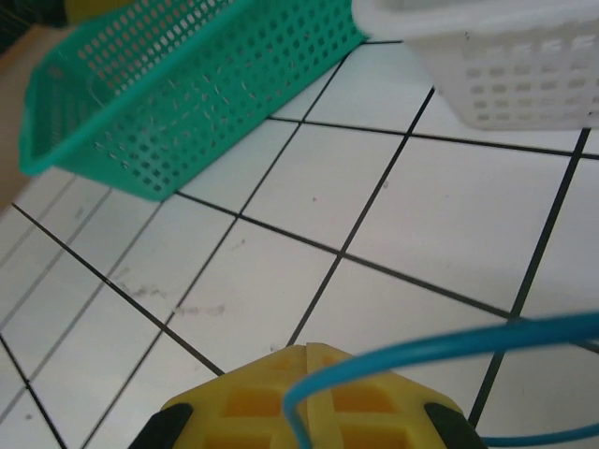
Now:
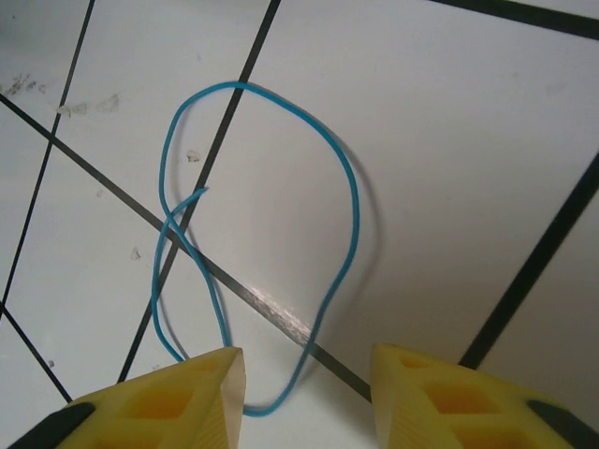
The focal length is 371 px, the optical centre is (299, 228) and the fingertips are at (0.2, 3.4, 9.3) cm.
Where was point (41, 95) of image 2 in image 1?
[161, 300]
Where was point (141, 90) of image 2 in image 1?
[243, 305]
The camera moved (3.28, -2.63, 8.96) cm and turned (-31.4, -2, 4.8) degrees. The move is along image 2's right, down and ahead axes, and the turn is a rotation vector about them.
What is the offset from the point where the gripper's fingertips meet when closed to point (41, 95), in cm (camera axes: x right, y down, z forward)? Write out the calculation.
Same point in image 1: (161, 300)
Lens distortion: small
With the camera's turn undone = (161, 300) rotated by (31.4, 2, -4.8) degrees = (169, 102)
Shift in x = 169 - 41 = 128 px
Pixels from centre = 169 - 299 = -130 px
Depth = (focal length * move right - pixels from centre * move ahead) / shift = (371 * 3.28 - (-130) * 8.96) / 128 = (1216.88 - (-1164.8)) / 128 = 2381.68 / 128 = 18.6 cm
Right of the camera: about -13.1 cm
Down from the camera: about -6.7 cm
Offset = (right, down, depth) - fingertips = (-13.1, -6.7, 18.6) - (0.2, 3.4, 9.3) = (-13.3, -10.1, 9.3) cm
If I closed now, would that point be between the fingertips? no
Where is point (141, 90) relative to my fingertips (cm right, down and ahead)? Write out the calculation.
Same point in image 1: (243, 305)
Lens distortion: small
With the camera's turn undone = (243, 305) rotated by (31.4, 2, -4.8) degrees = (253, 100)
Shift in x = 253 - 141 = 112 px
Pixels from centre = 253 - 299 = -46 px
Depth = (focal length * move right - pixels from centre * move ahead) / shift = (371 * 3.28 - (-46) * 8.96) / 112 = (1216.88 - (-412.16)) / 112 = 1629.04 / 112 = 14.5 cm
Right of the camera = (x - centre x) * depth / focal length = (141 - 299) * 14.5 / 371 = -6.2 cm
Down from the camera = (y - centre y) * depth / focal length = (90 - 228) * 14.5 / 371 = -5.4 cm
Offset = (right, down, depth) - fingertips = (-6.2, -5.4, 14.5) - (0.2, 3.4, 9.3) = (-6.4, -8.8, 5.2) cm
If I closed now, would that point be between the fingertips? no
